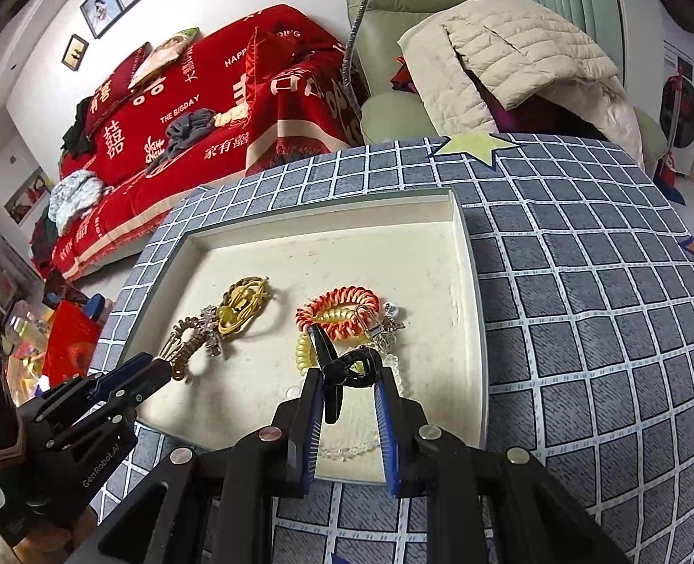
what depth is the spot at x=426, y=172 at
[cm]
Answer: 30.6 cm.
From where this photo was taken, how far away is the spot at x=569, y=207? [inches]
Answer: 8.8 in.
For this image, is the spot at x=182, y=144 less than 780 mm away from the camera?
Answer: Nope.
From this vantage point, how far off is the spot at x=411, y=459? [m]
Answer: 0.068 m.
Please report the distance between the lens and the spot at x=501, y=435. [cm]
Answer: 13.4 cm.
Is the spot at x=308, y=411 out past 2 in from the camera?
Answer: Yep.
